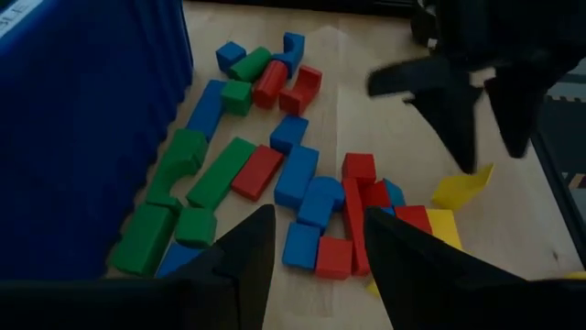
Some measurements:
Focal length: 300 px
1. If x runs from the photo's left edge rightward, is the yellow block near (461, 187)'s x minus the blue block near (299, 252)'s x positive?
yes
2. If a pointer moved straight across the picture from right to left, would it pass the yellow block near (461, 187) before the blue block near (299, 252)?
yes
